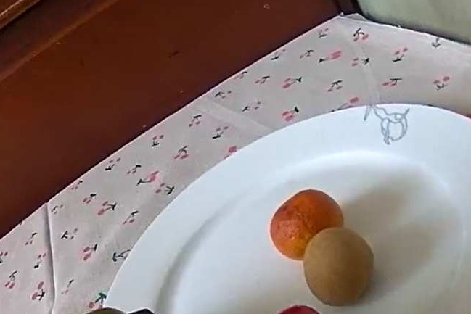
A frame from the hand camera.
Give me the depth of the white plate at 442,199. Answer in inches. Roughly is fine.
9 inches

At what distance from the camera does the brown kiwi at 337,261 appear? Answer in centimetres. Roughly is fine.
19 centimetres

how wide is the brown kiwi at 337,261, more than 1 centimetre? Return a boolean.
true

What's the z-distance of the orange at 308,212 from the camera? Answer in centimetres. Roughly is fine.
22 centimetres

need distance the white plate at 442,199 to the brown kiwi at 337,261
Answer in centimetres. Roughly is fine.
6 centimetres

